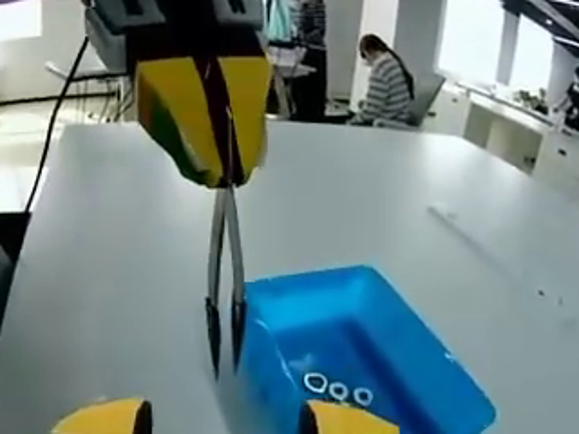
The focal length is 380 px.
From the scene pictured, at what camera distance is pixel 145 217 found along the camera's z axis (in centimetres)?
42.5

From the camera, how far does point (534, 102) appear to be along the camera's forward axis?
4.541 meters

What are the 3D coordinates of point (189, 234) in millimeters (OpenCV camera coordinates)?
(-110, 19, 411)

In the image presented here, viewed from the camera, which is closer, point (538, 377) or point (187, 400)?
point (187, 400)

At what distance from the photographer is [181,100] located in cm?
11.7

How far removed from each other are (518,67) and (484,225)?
598.5 cm

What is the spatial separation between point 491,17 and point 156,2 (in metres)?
6.024

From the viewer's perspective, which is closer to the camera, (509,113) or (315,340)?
(315,340)

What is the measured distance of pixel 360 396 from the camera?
0.254 meters

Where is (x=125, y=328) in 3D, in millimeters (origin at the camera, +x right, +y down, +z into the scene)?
(-128, 88, 273)

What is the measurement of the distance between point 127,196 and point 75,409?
1.050 feet

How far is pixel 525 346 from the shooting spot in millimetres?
329

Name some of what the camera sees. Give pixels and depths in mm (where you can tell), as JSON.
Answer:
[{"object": "container", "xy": [417, 369], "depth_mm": 257}, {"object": "tweezers", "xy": [237, 264]}, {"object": "washers", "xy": [339, 387], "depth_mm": 256}]

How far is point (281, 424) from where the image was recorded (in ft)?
0.697

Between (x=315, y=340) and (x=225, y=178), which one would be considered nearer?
(x=225, y=178)

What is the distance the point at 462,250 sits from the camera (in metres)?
0.488

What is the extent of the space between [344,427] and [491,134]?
362.3 cm

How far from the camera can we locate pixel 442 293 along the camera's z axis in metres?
0.391
